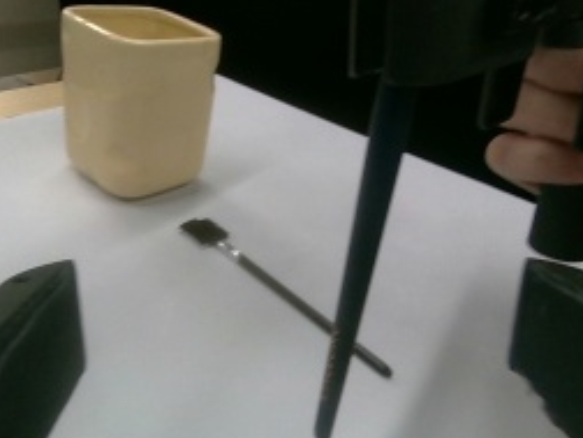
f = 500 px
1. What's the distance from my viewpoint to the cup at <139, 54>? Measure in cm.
29.1 centimeters
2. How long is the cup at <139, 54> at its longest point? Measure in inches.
5.4 inches
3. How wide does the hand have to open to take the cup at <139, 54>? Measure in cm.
9.7 centimeters
